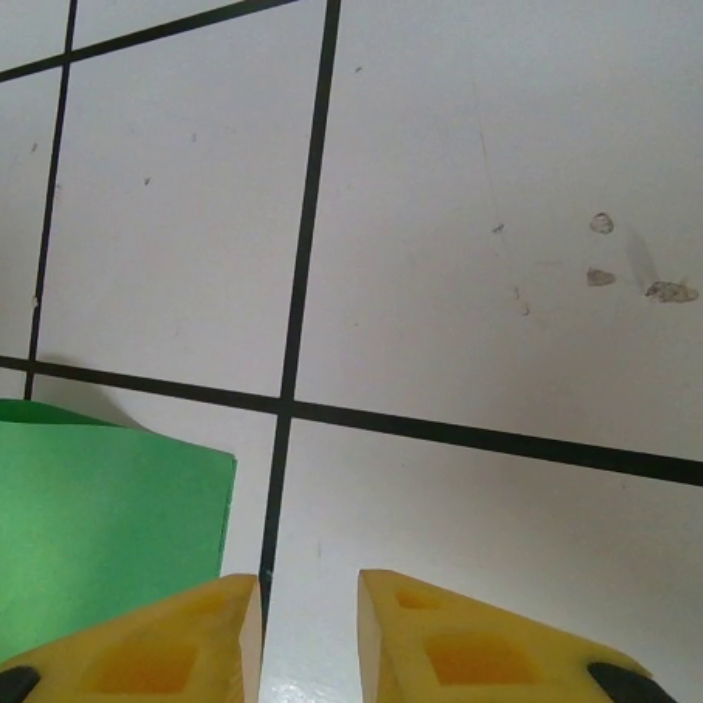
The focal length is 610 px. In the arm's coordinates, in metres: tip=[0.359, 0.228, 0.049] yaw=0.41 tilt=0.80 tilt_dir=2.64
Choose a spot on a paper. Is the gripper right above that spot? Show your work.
Paper: pixel (87, 527)
Going straight down, the gripper lands at: (406, 566)
Gap right in the picture ≈ -0.093 m
Gap up in the picture ≈ 0.004 m
Picture right, in the arm's axes = (cos(yaw), sin(yaw)) = (cos(0.41), sin(0.41)) = (0.917, 0.399)
Picture up, in the arm's axes = (-sin(yaw), cos(yaw)) = (-0.399, 0.917)
Move = gap right × picture right + gap up × picture up = -0.093 × (0.917, 0.399) + 0.004 × (-0.399, 0.917) = (-0.087, -0.033) m
Target = tip + move = (0.359, 0.228) + (-0.087, -0.033) = (0.272, 0.195) m
Distance to move = √((-0.087)² + (-0.033)²) = 0.093 m
Lined up (within 0.02 m)? 0.093 ≥ 0.02, so no
